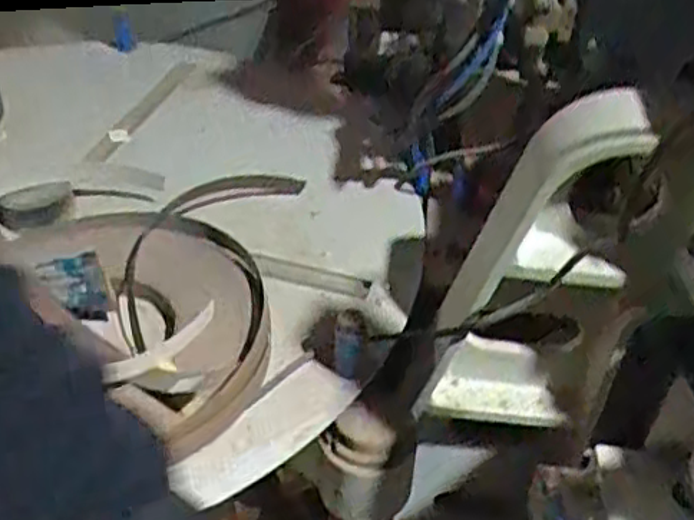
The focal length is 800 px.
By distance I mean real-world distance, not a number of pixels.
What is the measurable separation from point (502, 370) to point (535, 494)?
4.84 inches

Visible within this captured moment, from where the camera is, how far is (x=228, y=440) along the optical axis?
0.586 meters

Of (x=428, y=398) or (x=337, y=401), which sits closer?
(x=337, y=401)

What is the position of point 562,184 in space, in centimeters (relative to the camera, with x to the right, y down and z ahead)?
(14.5, -5.1, 54.1)

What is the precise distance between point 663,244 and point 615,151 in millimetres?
88

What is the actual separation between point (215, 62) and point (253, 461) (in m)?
0.510

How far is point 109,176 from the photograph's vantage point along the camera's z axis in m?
0.772

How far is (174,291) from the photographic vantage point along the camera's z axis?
74.0 cm

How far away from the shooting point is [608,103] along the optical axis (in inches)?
20.70

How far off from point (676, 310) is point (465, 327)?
153 millimetres

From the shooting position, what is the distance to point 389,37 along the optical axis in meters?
1.105

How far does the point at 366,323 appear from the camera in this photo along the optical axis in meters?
0.641

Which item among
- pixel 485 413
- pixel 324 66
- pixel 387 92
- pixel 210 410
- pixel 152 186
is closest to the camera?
pixel 210 410

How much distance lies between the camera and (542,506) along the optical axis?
23.06 inches

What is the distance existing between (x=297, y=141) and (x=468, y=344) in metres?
0.456

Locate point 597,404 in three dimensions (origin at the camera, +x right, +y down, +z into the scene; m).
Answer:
(0.210, 0.121, 0.673)

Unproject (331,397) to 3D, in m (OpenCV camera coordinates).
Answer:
(-0.012, 0.109, 0.635)

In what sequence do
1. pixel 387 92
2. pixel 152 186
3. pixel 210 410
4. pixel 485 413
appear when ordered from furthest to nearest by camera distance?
pixel 387 92 > pixel 152 186 > pixel 485 413 > pixel 210 410

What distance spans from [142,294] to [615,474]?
16.36 inches

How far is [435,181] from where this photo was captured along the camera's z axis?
0.800m

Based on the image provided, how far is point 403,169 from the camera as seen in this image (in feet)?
2.712

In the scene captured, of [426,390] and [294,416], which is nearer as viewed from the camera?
[294,416]

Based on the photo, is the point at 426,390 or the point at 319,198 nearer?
the point at 426,390
